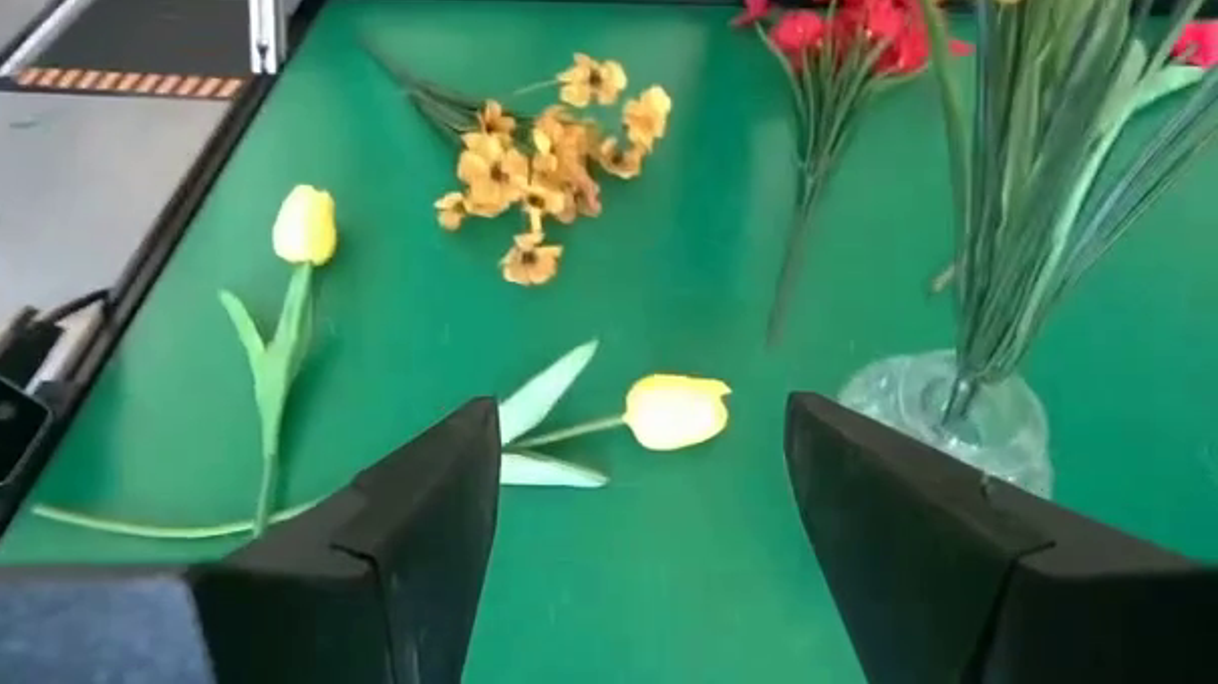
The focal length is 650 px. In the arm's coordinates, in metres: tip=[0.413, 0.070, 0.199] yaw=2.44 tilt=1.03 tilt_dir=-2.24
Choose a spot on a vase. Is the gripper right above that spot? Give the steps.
Vase: pixel (983, 423)
Where the gripper would land: (621, 661)
Offset right in the image ≈ 0.116 m
Offset up in the image ≈ 0.049 m
Image right, in the arm's axes = (cos(yaw), sin(yaw)) = (cos(2.44), sin(2.44)) = (-0.764, 0.645)
Image up, in the arm's axes = (-sin(yaw), cos(yaw)) = (-0.645, -0.764)
Move = offset right * image right + offset up * image up = 0.116 * (-0.764, 0.645) + 0.049 * (-0.645, -0.764) = (-0.120, 0.037) m
New position = tip + move = (0.413, 0.070) + (-0.120, 0.037) = (0.293, 0.107) m
Distance to move = sqrt((-0.120)^2 + 0.037^2) = 0.126 m
Lined up (within 0.02 m)? 0.126 >= 0.02, so no
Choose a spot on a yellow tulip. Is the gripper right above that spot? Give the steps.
Yellow tulip: pixel (307, 212)
Where the gripper would land: (621, 661)
Offset right in the image ≈ -0.169 m
Offset up in the image ≈ 0.221 m
Image right, in the arm's axes = (cos(yaw), sin(yaw)) = (cos(2.44), sin(2.44)) = (-0.764, 0.645)
Image up, in the arm's axes = (-sin(yaw), cos(yaw)) = (-0.645, -0.764)
Move = offset right * image right + offset up * image up = -0.169 * (-0.764, 0.645) + 0.221 * (-0.645, -0.764) = (-0.013, -0.278) m
New position = tip + move = (0.413, 0.070) + (-0.013, -0.278) = (0.400, -0.208) m
Distance to move = sqrt((-0.013)^2 + (-0.278)^2) = 0.278 m
Lined up (within 0.02 m)? 0.278 >= 0.02, so no
